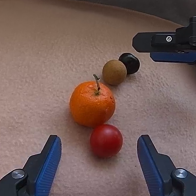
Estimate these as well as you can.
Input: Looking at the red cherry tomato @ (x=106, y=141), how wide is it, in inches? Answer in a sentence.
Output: The estimated width of the red cherry tomato @ (x=106, y=141) is 1.0 in.
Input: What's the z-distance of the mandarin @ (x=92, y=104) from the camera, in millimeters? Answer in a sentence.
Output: Relative to the camera, the mandarin @ (x=92, y=104) sits at a depth of 132 mm.
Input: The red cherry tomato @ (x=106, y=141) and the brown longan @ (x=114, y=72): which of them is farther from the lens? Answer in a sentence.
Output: Comparing the brown longan @ (x=114, y=72) and the red cherry tomato @ (x=106, y=141), the more distant object is the brown longan.
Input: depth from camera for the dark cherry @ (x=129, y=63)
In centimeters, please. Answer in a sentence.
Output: Looking through the camera, the dark cherry @ (x=129, y=63) is about 19.3 cm away.
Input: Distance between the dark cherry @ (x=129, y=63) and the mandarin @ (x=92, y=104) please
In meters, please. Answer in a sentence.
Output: Between the dark cherry @ (x=129, y=63) and the mandarin @ (x=92, y=104), the distance is 0.083 m.
